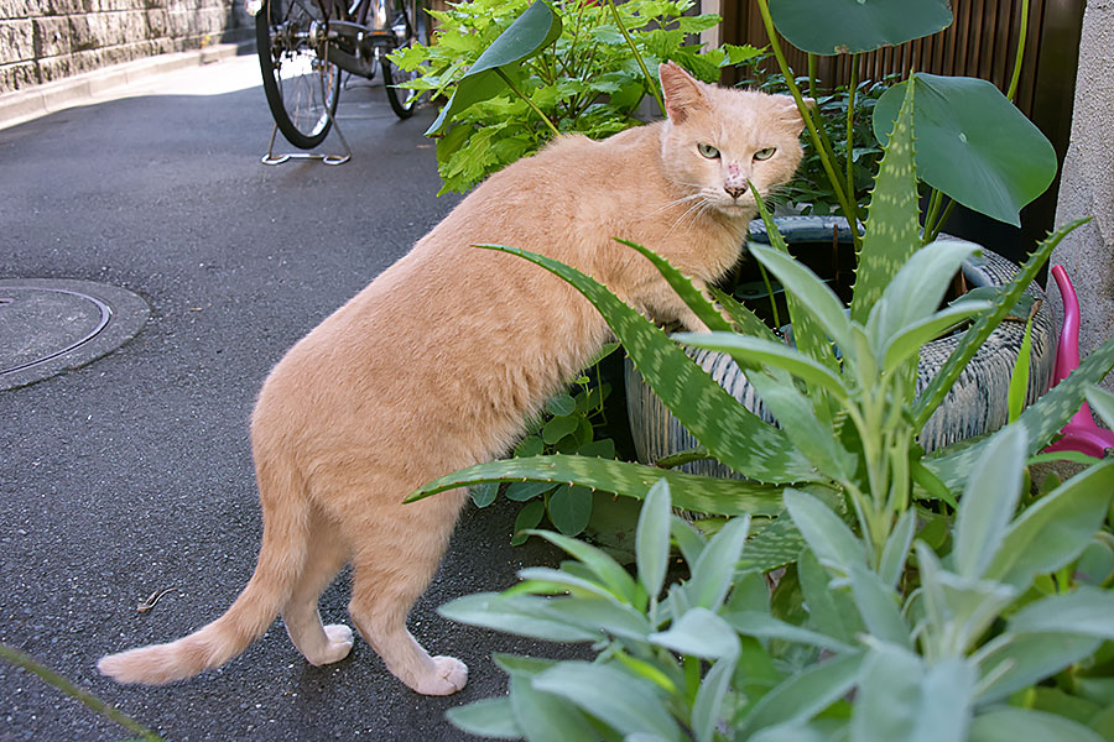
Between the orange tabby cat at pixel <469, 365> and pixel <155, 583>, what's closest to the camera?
the orange tabby cat at pixel <469, 365>
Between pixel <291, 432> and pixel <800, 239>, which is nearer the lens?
pixel <291, 432>
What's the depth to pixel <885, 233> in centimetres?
84.1 cm
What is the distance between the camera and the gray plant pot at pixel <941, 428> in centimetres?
89.0 cm
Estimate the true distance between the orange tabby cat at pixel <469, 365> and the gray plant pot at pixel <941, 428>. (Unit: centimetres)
35.3 cm
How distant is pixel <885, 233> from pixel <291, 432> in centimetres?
45.1 cm
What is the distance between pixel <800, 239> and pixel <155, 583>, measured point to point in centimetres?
67.1 cm
